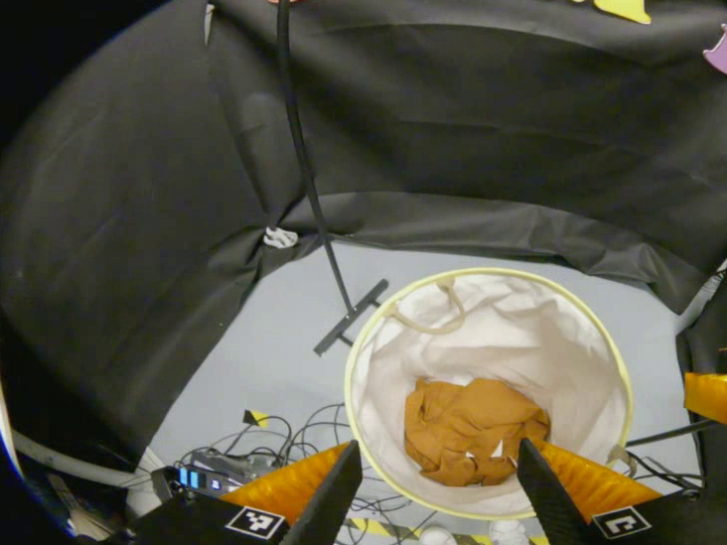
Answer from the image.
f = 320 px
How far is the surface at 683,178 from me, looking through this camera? Approx. 48.8cm
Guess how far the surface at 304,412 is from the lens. Approx. 78.4cm
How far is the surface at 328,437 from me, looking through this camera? Approx. 72.2cm
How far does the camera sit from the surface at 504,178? Approx. 79.7cm
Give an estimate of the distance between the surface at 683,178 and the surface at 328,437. Approx. 123.4cm
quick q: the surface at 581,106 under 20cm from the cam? No
